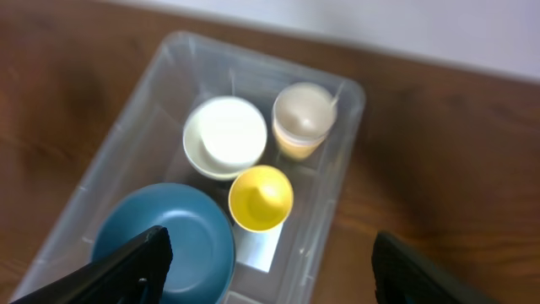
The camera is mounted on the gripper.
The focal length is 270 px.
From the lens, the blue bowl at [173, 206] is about 14.9 in away.
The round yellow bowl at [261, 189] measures 3.1 in across.
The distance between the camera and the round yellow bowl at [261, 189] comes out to 13.2 in.
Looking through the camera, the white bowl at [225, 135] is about 16.1 in away.
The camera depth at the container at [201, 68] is 16.2 in.
